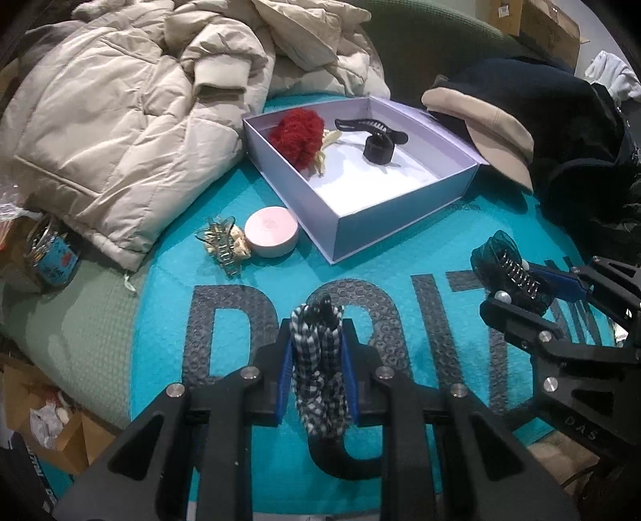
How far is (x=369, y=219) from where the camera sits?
0.664 feet

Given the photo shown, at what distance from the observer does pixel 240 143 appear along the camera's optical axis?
0.294m

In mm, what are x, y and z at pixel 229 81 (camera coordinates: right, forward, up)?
(-111, 241, 226)

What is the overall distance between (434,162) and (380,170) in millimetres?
87

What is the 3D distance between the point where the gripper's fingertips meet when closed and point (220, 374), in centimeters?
9.7

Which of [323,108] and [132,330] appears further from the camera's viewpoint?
[323,108]

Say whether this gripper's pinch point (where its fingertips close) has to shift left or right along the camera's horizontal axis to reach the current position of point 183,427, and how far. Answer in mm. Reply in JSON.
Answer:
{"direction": "left", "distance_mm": 38}

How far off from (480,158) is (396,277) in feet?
0.750

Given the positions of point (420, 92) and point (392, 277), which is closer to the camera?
point (392, 277)

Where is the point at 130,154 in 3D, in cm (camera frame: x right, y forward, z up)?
(-21.5, 20.5, 12.0)

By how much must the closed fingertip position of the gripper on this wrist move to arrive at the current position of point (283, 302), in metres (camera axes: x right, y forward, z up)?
(-0.028, 0.074, -0.002)

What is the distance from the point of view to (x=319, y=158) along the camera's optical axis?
0.295 metres

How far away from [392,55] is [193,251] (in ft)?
2.052

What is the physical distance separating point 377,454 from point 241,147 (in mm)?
367

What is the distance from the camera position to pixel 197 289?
0.681ft

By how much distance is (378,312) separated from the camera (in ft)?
0.653

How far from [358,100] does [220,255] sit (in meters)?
0.338

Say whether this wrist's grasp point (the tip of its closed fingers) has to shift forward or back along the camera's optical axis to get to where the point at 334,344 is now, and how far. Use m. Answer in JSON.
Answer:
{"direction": "back", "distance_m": 0.023}

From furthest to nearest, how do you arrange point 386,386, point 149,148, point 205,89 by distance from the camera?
1. point 205,89
2. point 149,148
3. point 386,386

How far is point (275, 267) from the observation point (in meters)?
0.225

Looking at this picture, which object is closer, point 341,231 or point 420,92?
point 341,231

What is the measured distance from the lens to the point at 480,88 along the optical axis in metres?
0.322

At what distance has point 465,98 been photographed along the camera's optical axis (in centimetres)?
26.5

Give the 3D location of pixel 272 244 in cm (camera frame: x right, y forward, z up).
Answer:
(-3.9, 21.3, 1.3)

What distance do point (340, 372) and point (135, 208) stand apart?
24.9cm

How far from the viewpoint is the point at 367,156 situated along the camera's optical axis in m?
0.324

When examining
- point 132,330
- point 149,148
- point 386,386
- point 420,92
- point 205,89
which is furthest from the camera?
point 420,92
